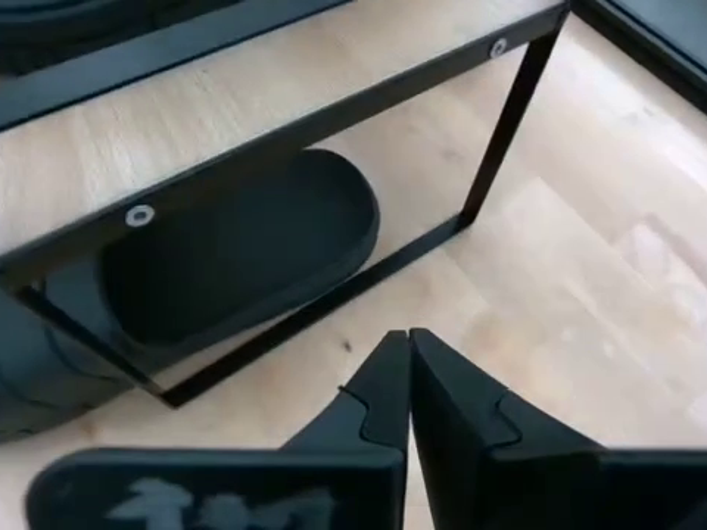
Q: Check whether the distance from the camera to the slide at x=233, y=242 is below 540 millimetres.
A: Yes.
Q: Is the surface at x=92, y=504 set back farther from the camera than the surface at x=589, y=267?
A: No.
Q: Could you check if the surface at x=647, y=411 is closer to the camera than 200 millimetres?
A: No.
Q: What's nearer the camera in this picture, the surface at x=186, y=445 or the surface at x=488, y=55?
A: The surface at x=488, y=55.
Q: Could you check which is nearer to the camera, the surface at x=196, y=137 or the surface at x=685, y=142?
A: The surface at x=196, y=137.
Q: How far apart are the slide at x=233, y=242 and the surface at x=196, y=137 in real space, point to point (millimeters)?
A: 125 millimetres.
